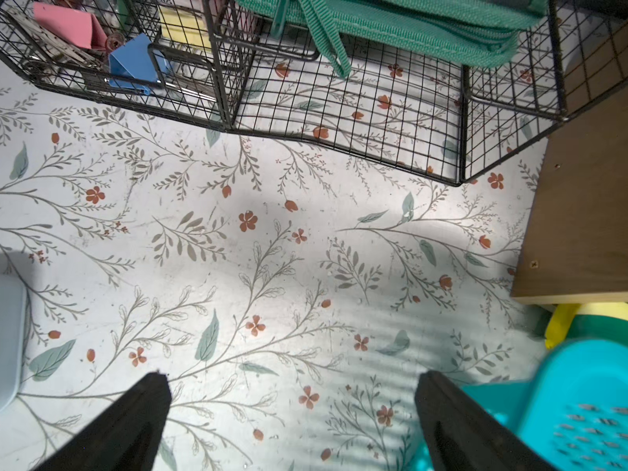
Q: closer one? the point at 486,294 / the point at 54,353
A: point at 54,353
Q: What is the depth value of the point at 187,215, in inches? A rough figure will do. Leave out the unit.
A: 8
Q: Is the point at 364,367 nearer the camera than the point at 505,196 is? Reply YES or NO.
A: YES
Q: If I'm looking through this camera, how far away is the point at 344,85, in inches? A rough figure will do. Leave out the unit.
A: 11
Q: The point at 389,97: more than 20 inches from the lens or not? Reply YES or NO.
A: NO
